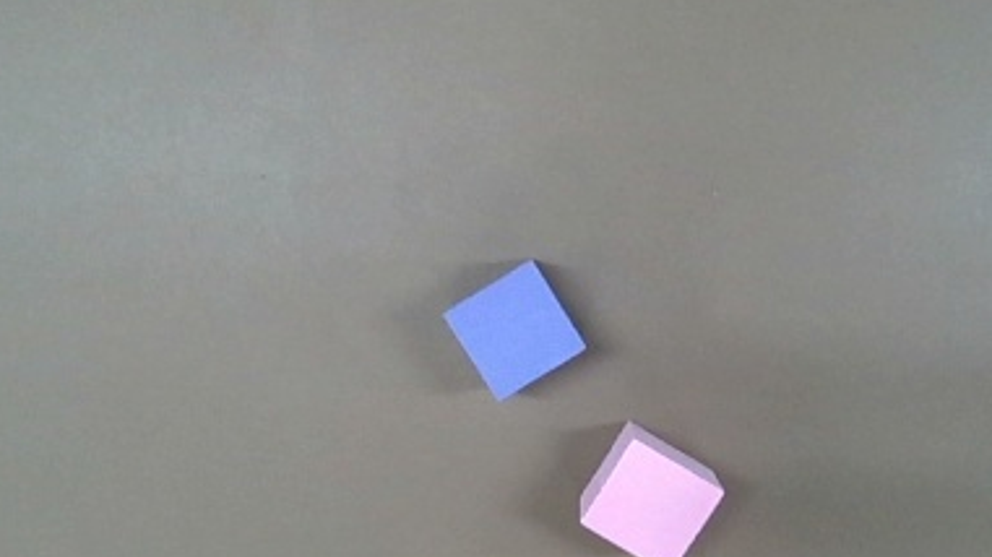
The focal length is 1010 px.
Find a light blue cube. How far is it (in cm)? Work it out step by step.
Location: (514, 331)
Edge pixels: (489, 287), (543, 376)
Apparent size = sqrt((543 - 489)**2 + (376 - 287)**2) = 104 px
Real size ~ 6.0 cm
Distance = focal length * real size / apparent size = 1010 * 6.0 / 104 = 58.3 cm
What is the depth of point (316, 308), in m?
0.641
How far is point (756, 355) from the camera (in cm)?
64.4
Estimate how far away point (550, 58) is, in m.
0.627
